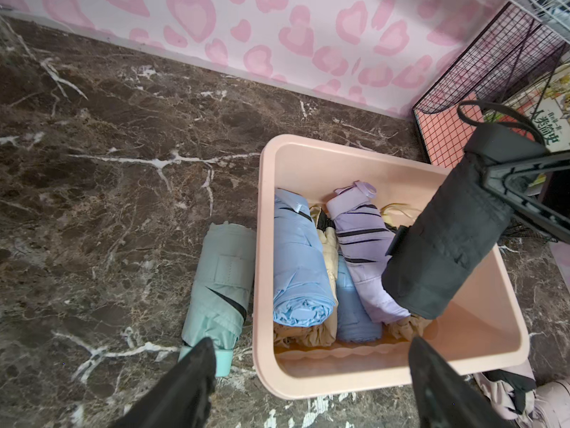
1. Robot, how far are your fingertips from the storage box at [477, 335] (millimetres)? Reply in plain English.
Measured at the fingertips, my distance to the storage box at [477, 335] is 290 mm.
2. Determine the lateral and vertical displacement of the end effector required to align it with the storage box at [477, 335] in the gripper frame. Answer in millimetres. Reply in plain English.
To line the gripper up with the storage box at [477, 335] in its own frame, it should move 200 mm right and 164 mm down.
